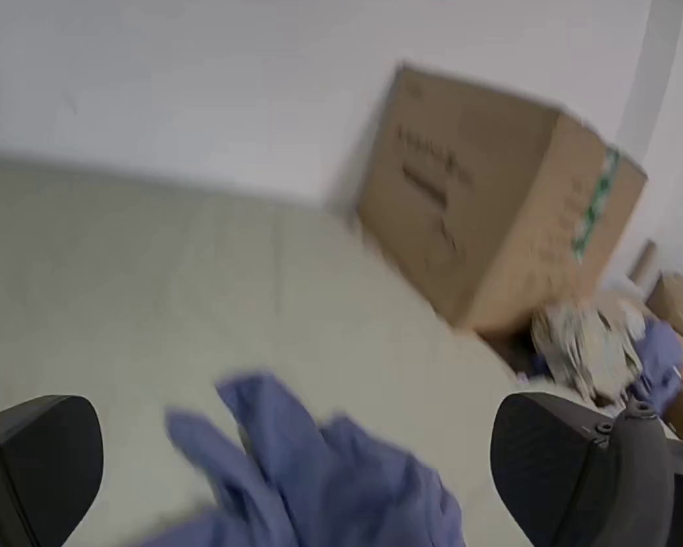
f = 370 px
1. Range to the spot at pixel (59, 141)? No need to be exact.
801 mm
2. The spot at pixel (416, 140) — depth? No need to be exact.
1005 mm
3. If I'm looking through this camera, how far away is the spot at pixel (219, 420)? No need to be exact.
441 mm
